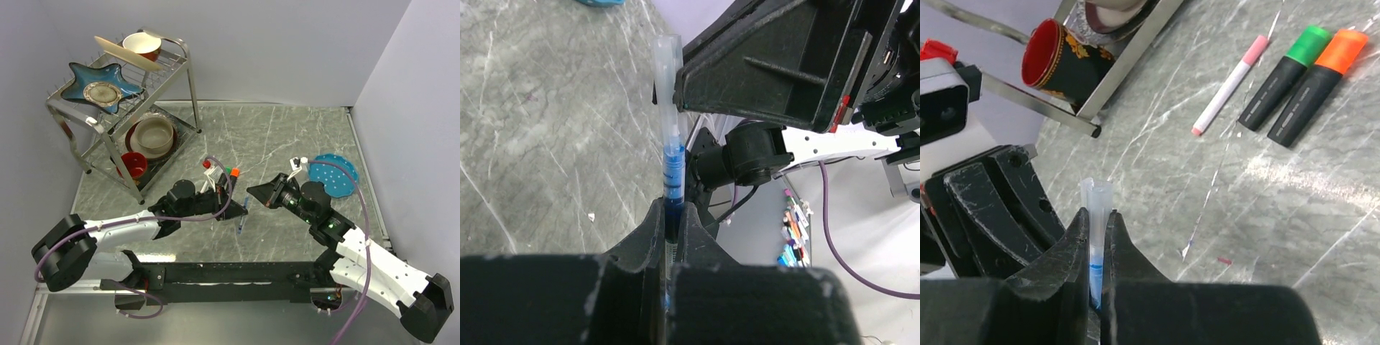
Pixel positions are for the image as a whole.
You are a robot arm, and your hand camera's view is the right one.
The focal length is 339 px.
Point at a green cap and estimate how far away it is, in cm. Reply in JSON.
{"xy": [1310, 41], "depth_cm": 30.0}
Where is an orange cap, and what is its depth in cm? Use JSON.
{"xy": [1345, 47], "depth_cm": 27.5}
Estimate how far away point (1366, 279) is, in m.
0.239
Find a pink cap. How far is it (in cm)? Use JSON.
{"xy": [1256, 50], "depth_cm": 35.2}
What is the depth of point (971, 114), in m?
0.216
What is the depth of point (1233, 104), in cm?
36.9
